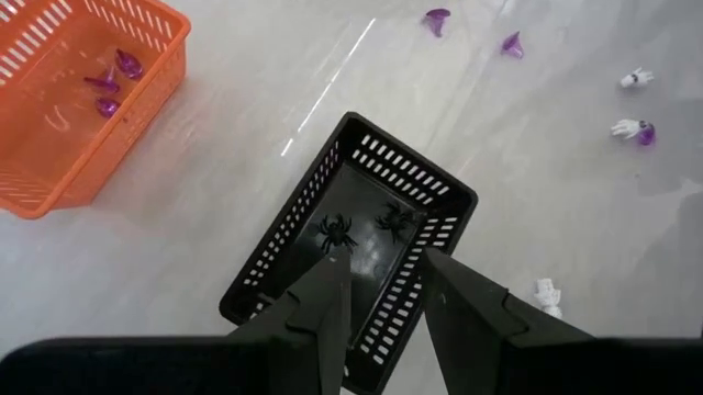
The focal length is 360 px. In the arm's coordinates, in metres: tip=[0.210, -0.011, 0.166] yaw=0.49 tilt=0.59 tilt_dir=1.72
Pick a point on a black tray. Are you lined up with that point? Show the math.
Black tray: pixel (439, 187)
Going straight down, the gripper lands at: (319, 270)
Gap right in the picture ≈ 0.083 m
Gap up in the picture ≈ 0.060 m
Picture right, in the arm's axes = (cos(yaw), sin(yaw)) = (cos(0.49), sin(0.49)) = (0.882, 0.471)
Picture up, in the arm's axes = (-sin(yaw), cos(yaw)) = (-0.471, 0.882)
Move = gap right · picture right + gap up · picture up = 0.083 · (0.882, 0.471) + 0.060 · (-0.471, 0.882) = (0.045, 0.092) m
New position = tip + move = (0.210, -0.011) + (0.045, 0.092) = (0.255, 0.081) m
Distance to move = √(0.045² + 0.092²) = 0.102 m
Lined up (within 0.02 m)? 0.102 ≥ 0.02, so no
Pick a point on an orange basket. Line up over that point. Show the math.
Orange basket: pixel (44, 165)
Going straight down, the gripper lands at: (319, 270)
Gap right in the picture ≈ -0.195 m
Gap up in the picture ≈ 0.072 m
Picture right, in the arm's axes = (cos(yaw), sin(yaw)) = (cos(0.49), sin(0.49)) = (0.882, 0.471)
Picture up, in the arm's axes = (-sin(yaw), cos(yaw)) = (-0.471, 0.882)
Move = gap right · picture right + gap up · picture up = -0.195 · (0.882, 0.471) + 0.072 · (-0.471, 0.882) = (-0.206, -0.028) m
New position = tip + move = (0.210, -0.011) + (-0.206, -0.028) = (0.004, -0.039) m
Distance to move = √((-0.206)² + (-0.028)²) = 0.208 m
Already lined up (within 0.02 m)? 0.208 ≥ 0.02, so no
